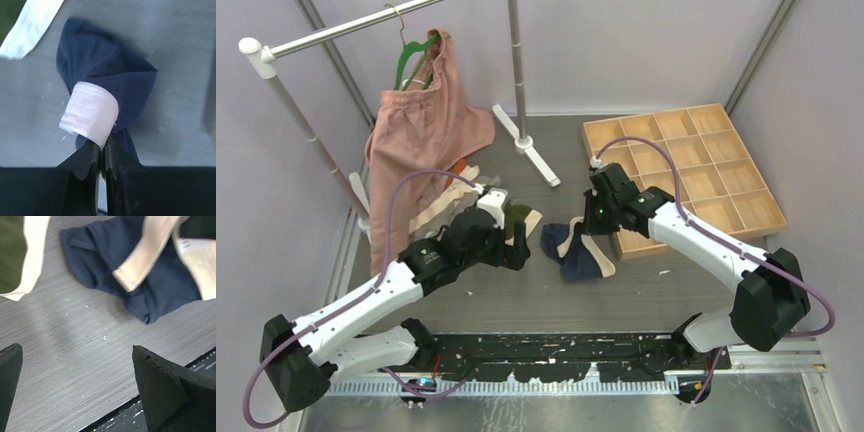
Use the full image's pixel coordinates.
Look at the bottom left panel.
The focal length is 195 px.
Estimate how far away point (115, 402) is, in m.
0.318
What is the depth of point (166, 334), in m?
0.341
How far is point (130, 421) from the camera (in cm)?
32.5
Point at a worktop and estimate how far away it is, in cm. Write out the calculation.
Pixel: (69, 328)
Edge pixels: (44, 259), (131, 399)
Span in the image = √((131 − 44)² + (399 − 259)²) = 165 px
Physical span ≈ 26.3 cm
Distance = focal length × physical span ÷ span in the image = 195 × 26.3 ÷ 165 = 31.1 cm
